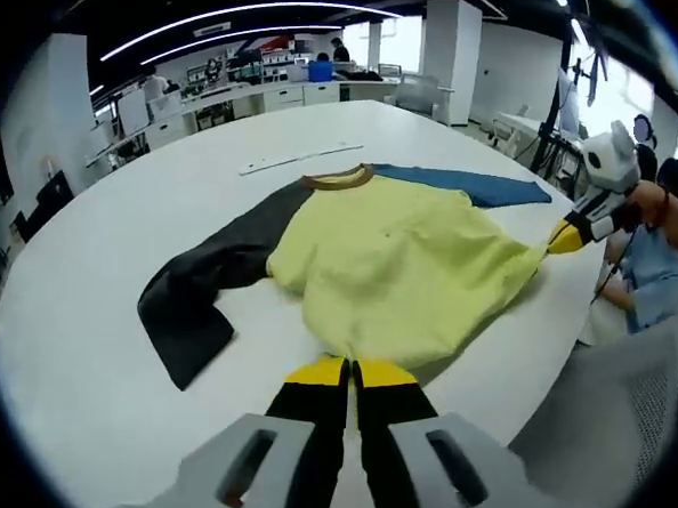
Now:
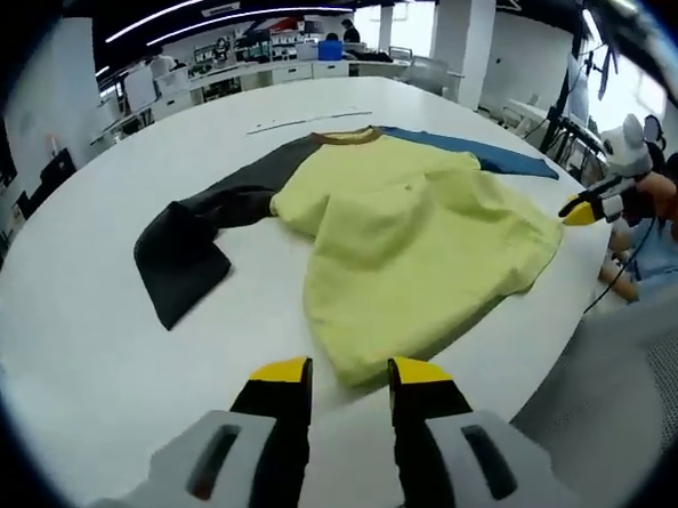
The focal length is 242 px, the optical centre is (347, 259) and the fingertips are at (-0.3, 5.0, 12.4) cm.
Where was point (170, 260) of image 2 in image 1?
[175, 324]
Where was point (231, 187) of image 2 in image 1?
[228, 245]
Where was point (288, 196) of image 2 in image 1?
[282, 255]
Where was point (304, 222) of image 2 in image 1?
[300, 282]
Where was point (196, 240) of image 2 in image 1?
[196, 308]
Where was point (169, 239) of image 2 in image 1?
[172, 305]
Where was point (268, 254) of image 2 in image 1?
[267, 316]
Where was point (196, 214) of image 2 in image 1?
[196, 275]
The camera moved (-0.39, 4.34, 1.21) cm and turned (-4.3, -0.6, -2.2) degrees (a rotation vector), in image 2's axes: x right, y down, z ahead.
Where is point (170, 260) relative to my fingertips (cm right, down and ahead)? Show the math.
In image 1: (175, 324)
Lens distortion: too large to triangulate
Depth by eye ≈ 19.4 cm
Right of the camera ≈ -17.7 cm
Down from the camera ≈ 0.2 cm
From the fingertips = (right, down, depth) - fingertips = (-17.7, 0.2, 19.4) - (-0.3, 5.0, 12.4) = (-17.4, -4.8, 7.0) cm
Between the fingers? no
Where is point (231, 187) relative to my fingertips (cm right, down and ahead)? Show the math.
In image 1: (228, 245)
Lens distortion: too large to triangulate
Depth by eye ≈ 25.8 cm
Right of the camera ≈ -14.0 cm
Down from the camera ≈ -8.6 cm
From the fingertips = (right, down, depth) - fingertips = (-14.0, -8.6, 25.8) - (-0.3, 5.0, 12.4) = (-13.7, -13.6, 13.4) cm
Between the fingers? no
